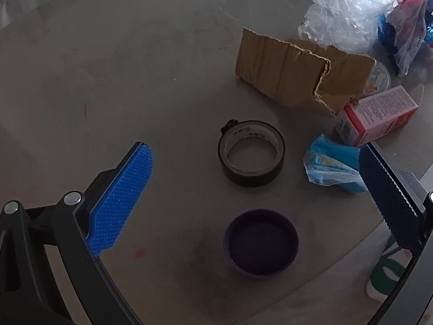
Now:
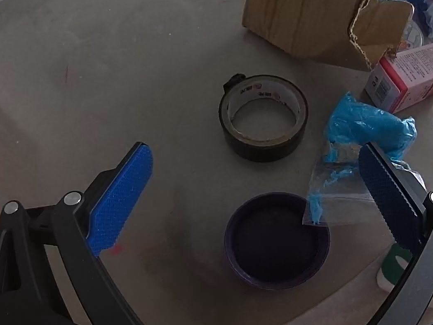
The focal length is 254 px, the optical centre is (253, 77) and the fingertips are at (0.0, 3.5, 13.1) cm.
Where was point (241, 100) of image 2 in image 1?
[235, 139]
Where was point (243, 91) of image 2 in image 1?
[236, 133]
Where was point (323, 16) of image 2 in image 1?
[297, 76]
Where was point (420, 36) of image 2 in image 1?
[387, 78]
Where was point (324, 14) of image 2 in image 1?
[298, 75]
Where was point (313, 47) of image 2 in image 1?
[290, 99]
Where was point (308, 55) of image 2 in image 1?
[287, 105]
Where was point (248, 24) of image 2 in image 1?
[240, 73]
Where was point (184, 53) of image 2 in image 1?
[188, 97]
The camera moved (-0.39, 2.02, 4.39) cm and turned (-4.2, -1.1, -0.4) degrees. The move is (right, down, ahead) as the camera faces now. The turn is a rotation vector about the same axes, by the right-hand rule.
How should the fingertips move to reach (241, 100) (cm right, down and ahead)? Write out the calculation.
Match in image 1: (235, 139)
Lens distortion: too large to triangulate
Estimated depth ~ 15.5 cm
Right of the camera = (x - centre x) * depth / focal length = (241 - 253) * 15.5 / 254 = -0.7 cm
Down from the camera = (y - centre y) * depth / focal length = (100 - 77) * 15.5 / 254 = 1.4 cm
Offset = (right, down, depth) - fingertips = (-0.7, 1.4, 15.5) - (0.0, 3.5, 13.1) = (-0.7, -2.1, 2.4) cm
Would the fingertips close on that exact spot? no
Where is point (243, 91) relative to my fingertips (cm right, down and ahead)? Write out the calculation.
Match in image 1: (236, 133)
Lens distortion: small
Corrected for the turn = (236, 133) rotated by (4.2, 1.1, 0.4) degrees = (241, 114)
Shift in y = 114 - 91 = 23 px
Pixels from centre = 114 - 77 = 37 px
Depth = (focal length * move down - pixels from centre * move ahead) / shift = (254 * 2.02 - 37 * 4.39) / 23 = (513.08 - 162.43) / 23 = 350.65 / 23 = 15.2 cm
Right of the camera = (x - centre x) * depth / focal length = (243 - 253) * 15.2 / 254 = -0.6 cm
Down from the camera = (y - centre y) * depth / focal length = (91 - 77) * 15.2 / 254 = 0.8 cm
Offset = (right, down, depth) - fingertips = (-0.6, 0.8, 15.2) - (0.0, 3.5, 13.1) = (-0.6, -2.7, 2.1) cm
Would the fingertips close on that exact spot? no
